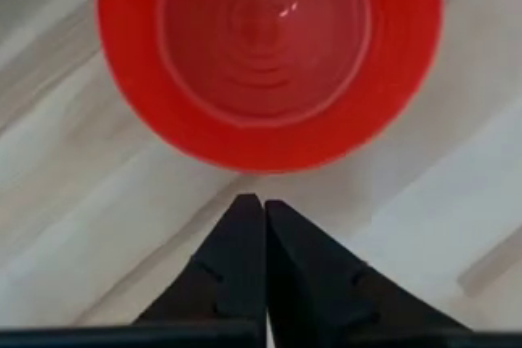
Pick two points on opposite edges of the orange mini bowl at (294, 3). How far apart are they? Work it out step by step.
True span ≈ 12.5 cm
Endpoints: (97, 3), (442, 3)
Span in pixels = 442 - 97 = 345 px
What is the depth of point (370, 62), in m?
0.220
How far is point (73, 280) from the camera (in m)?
0.235
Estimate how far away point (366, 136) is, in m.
0.189
